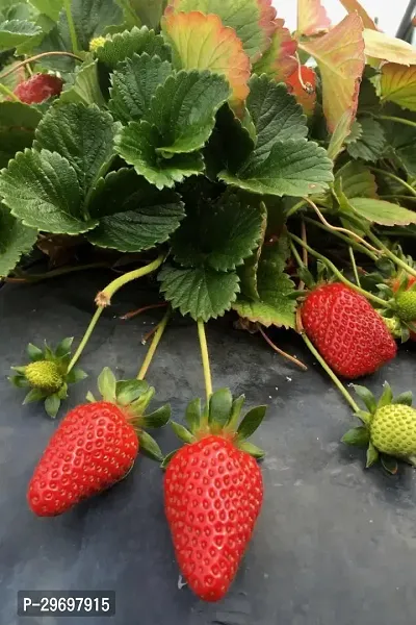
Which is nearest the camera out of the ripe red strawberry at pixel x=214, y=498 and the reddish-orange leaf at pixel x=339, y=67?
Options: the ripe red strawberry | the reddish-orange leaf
the ripe red strawberry
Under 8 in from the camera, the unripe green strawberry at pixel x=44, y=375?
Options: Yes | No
No
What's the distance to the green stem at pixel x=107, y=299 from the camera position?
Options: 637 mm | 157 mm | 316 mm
316 mm
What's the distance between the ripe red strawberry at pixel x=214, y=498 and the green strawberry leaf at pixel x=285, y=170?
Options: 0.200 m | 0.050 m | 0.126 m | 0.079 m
0.126 m
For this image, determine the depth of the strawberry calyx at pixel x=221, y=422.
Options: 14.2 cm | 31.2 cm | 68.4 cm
31.2 cm
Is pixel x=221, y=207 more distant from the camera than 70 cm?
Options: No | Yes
No
